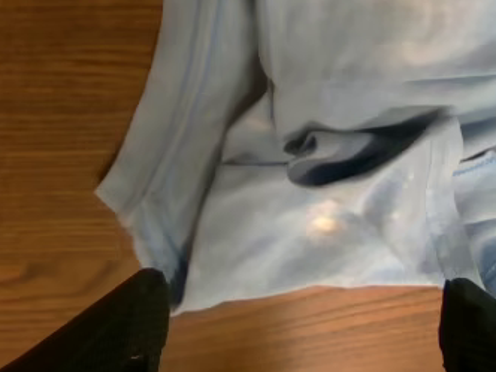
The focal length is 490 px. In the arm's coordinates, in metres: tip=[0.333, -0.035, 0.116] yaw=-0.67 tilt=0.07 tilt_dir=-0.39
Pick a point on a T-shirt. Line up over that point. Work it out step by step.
T-shirt: pixel (463, 94)
Where the gripper would land: (287, 87)
Gap right in the picture ≈ 0.077 m
Gap up in the picture ≈ -0.005 m
Picture right, in the arm's axes = (cos(yaw), sin(yaw)) = (cos(-0.67), sin(-0.67)) = (0.784, -0.621)
Picture up, in the arm's axes = (-sin(yaw), cos(yaw)) = (0.621, 0.784)
Move = gap right × picture right + gap up × picture up = 0.077 × (0.784, -0.621) + (-0.005) × (0.621, 0.784) = (0.057, -0.052) m
Target = tip + move = (0.333, -0.035) + (0.057, -0.052) = (0.390, -0.087) m
Distance to move = √(0.057² + (-0.052)²) = 0.077 m
Lined up before moving (within 0.02 m)? 0.077 ≥ 0.02, so no
